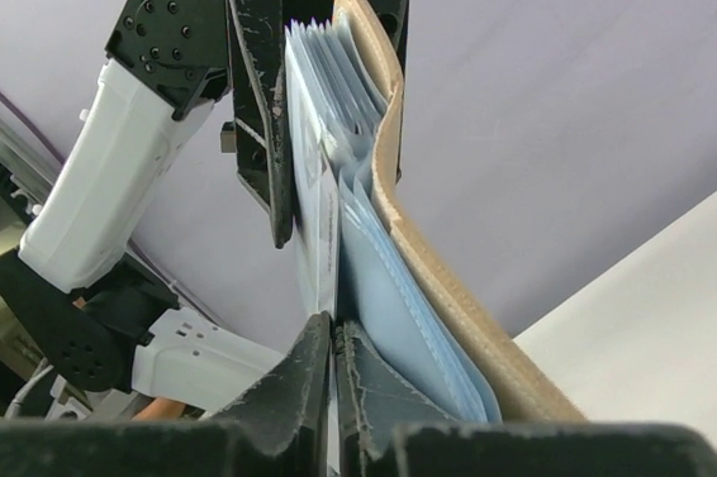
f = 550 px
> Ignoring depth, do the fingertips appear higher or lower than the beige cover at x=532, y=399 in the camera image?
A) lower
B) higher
B)
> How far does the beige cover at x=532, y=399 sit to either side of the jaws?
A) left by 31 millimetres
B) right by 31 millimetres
B)
